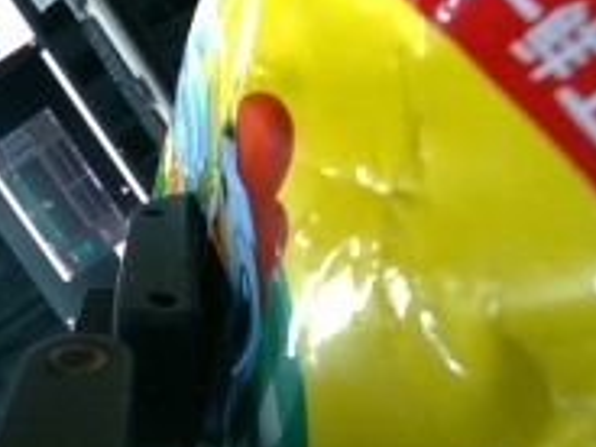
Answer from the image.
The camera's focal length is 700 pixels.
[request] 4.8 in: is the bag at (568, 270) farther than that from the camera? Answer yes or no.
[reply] No
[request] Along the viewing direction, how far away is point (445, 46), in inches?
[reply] Approx. 2.6 in
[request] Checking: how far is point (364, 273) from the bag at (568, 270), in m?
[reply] Approx. 0.019 m
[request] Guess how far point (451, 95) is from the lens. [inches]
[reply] Approx. 2.5 in
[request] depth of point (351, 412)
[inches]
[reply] Approx. 2.7 in
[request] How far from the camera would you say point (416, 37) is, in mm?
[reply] Approx. 67 mm
